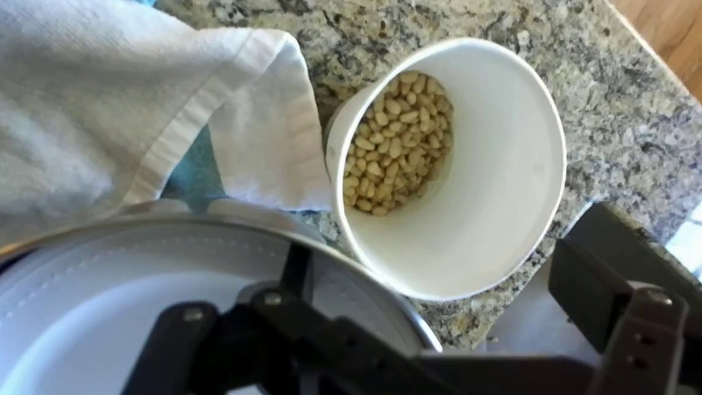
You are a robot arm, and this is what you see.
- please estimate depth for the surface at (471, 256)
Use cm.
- 18.3 cm
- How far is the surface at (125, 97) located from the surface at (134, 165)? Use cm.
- 3.3 cm
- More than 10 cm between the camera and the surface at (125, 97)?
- yes
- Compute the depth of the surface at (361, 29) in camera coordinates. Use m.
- 0.240 m
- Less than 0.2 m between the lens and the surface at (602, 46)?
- no
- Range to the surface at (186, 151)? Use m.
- 0.220 m
